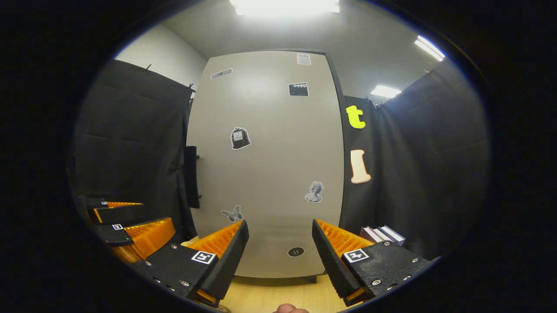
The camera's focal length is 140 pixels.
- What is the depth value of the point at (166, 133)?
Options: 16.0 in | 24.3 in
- 24.3 in
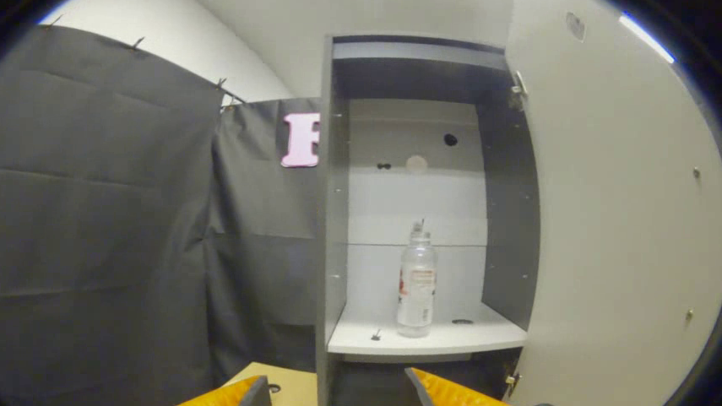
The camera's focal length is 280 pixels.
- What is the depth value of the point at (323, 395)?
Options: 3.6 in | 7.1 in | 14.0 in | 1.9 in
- 14.0 in
